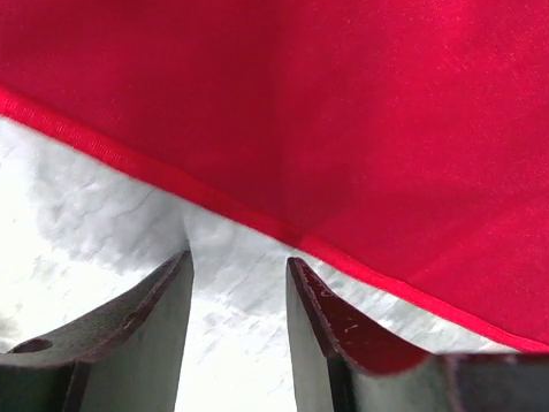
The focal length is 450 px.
Input: Is the point at (59, 351) nearer to the camera than the point at (425, 35), or the other way round? Reply in plain English.
Output: Pretty sure it's the point at (59, 351).
Input: How far does the camera sit from the point at (310, 338)? A rough figure will do. Reply in plain English.
Output: I'd say 0.09 m.
Input: What depth would a depth sensor at the camera report for the point at (65, 131)? A rough figure will do. Reply in plain English.
Output: Estimated at 0.12 m.
